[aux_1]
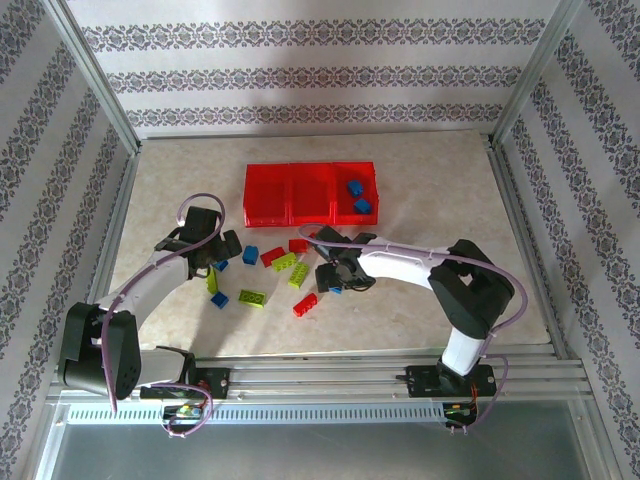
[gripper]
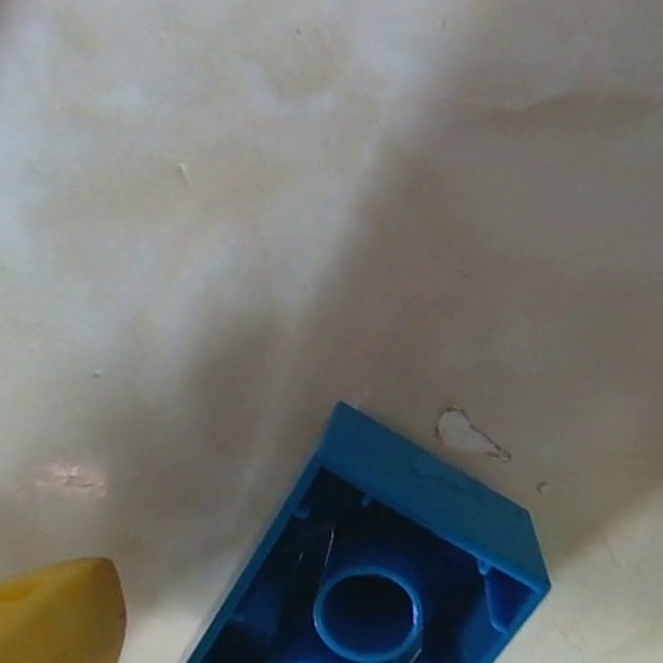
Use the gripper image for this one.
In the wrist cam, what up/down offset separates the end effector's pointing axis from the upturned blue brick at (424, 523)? 2.0 centimetres up.
